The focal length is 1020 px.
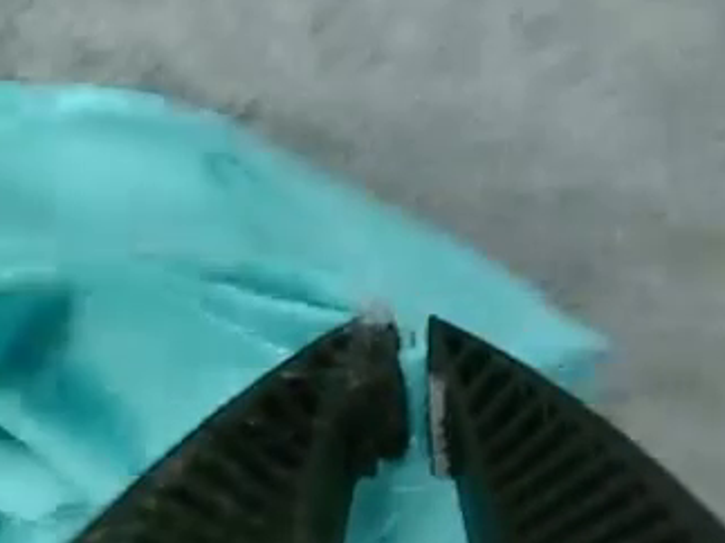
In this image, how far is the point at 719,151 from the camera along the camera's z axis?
0.232 meters

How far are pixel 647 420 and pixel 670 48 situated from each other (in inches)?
3.41

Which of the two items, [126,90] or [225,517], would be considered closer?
[225,517]

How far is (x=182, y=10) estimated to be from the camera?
21.0 centimetres

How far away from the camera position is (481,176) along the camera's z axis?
0.220m

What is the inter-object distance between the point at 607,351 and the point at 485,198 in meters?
0.043

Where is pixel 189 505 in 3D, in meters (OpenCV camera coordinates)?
(-0.016, 0.022, 0.101)

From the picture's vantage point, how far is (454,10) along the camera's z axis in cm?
22.1

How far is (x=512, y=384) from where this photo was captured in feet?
0.390

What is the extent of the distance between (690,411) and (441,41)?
3.93 inches

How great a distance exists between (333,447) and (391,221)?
0.311 ft

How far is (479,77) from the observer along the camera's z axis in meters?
0.221

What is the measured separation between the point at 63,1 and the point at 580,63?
0.110 m

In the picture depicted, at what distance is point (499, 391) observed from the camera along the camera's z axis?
0.120 m

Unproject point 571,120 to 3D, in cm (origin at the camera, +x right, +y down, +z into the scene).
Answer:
(4.7, -3.4, 22.5)

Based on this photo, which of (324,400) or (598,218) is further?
(598,218)

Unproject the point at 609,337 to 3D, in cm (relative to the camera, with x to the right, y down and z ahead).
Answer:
(5.5, 1.5, 22.2)

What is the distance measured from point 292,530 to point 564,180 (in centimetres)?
14.3

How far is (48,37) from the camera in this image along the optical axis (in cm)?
20.5

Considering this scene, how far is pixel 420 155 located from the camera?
0.217 meters
